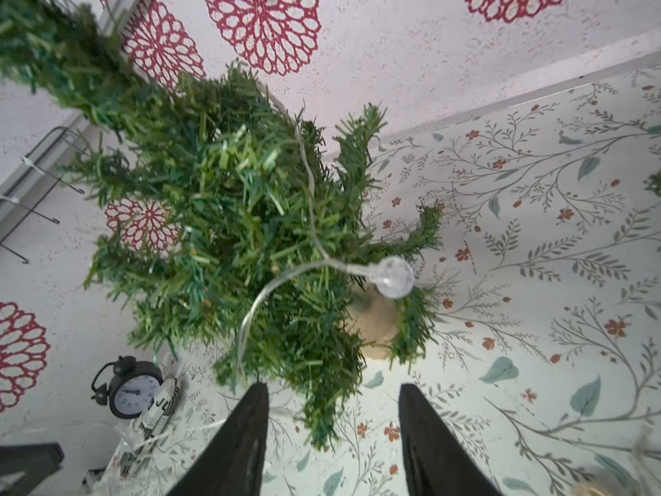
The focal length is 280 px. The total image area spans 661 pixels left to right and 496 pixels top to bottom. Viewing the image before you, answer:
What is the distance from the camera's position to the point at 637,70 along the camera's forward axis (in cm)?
31.9

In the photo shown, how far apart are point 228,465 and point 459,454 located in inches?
2.10

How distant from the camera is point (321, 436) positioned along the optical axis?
0.505 feet

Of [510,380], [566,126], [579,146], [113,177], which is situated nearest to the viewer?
[113,177]

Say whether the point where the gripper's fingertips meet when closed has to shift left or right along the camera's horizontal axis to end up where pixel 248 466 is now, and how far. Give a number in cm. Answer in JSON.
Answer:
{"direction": "left", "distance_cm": 2.5}

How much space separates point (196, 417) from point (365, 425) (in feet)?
1.067

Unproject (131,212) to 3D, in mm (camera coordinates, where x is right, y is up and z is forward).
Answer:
(-469, 79, 655)

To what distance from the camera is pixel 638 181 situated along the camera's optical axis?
0.268m

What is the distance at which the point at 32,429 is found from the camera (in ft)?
1.756

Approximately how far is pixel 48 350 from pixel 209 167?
671 mm

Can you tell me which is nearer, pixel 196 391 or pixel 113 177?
pixel 113 177

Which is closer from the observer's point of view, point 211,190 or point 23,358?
point 211,190

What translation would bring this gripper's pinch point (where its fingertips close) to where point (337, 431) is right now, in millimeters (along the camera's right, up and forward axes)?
(7, -151, 232)

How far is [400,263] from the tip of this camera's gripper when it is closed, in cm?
5.7

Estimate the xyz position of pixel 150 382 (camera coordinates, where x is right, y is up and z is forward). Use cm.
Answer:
(-35.2, -24.4, 55.0)

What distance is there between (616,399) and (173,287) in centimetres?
32.7

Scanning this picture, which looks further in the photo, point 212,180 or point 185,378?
point 185,378

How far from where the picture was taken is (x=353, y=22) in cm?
42.7

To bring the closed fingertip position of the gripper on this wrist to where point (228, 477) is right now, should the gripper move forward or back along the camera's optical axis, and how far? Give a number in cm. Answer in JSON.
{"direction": "back", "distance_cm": 3.2}

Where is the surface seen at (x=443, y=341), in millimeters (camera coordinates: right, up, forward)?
(125, -96, 306)

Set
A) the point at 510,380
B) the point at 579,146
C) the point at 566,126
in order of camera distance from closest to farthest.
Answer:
the point at 510,380 < the point at 579,146 < the point at 566,126

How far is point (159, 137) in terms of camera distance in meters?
0.154

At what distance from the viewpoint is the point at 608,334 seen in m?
0.232

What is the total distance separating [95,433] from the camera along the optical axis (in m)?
0.605

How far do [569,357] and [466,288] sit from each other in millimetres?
105

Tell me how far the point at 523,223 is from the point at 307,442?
35.3 cm

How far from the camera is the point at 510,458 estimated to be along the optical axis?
233 millimetres
